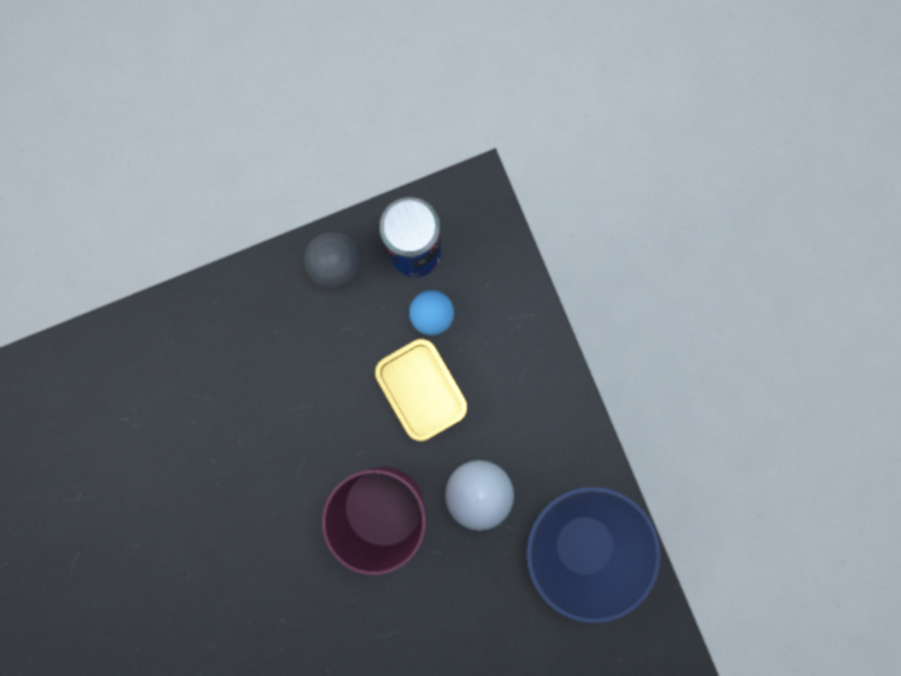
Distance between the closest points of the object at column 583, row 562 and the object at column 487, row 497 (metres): 0.027 m
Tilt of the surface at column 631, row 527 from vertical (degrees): 33 degrees
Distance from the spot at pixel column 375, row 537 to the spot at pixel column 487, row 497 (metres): 0.134 m
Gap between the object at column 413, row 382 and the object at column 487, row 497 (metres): 0.040 m
